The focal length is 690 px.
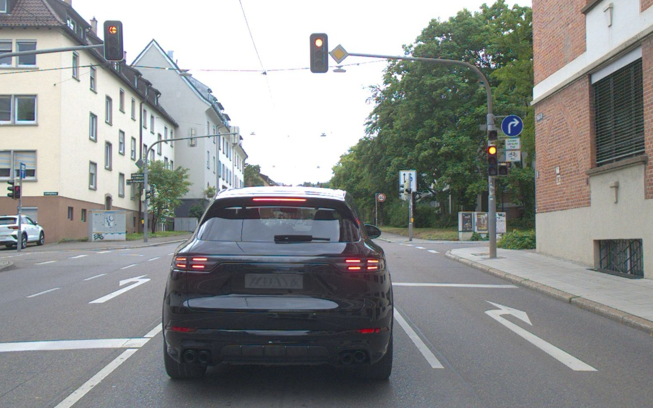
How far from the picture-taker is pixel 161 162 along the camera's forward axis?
53344mm

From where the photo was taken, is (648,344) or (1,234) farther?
(1,234)

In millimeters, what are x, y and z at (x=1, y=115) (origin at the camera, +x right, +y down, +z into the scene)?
(-19114, -4966, 40356)

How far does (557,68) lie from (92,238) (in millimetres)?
27734

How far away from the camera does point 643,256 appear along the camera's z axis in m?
13.8

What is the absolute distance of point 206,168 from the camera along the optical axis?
226ft

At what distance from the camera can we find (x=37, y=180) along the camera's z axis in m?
36.9

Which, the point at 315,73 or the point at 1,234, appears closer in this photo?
the point at 315,73

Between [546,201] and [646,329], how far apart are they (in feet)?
35.4

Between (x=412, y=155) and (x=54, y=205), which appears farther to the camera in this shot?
(x=412, y=155)

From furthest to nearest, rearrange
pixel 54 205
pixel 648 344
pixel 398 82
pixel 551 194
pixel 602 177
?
pixel 398 82 > pixel 54 205 > pixel 551 194 > pixel 602 177 > pixel 648 344

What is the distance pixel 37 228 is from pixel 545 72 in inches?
1033

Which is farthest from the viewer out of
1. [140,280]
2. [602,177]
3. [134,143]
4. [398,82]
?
[134,143]

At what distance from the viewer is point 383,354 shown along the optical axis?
211 inches

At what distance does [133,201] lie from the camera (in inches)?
2047

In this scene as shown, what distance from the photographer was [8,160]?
121 ft

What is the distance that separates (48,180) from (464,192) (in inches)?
977

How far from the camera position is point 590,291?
38.8ft

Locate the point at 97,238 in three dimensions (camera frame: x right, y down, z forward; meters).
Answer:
(-12.59, 1.78, 37.74)

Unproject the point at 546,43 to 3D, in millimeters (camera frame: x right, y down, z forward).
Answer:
(6161, -4276, 19141)

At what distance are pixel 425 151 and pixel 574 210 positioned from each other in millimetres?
25268

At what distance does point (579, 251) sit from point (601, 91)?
373 centimetres

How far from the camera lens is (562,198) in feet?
59.3
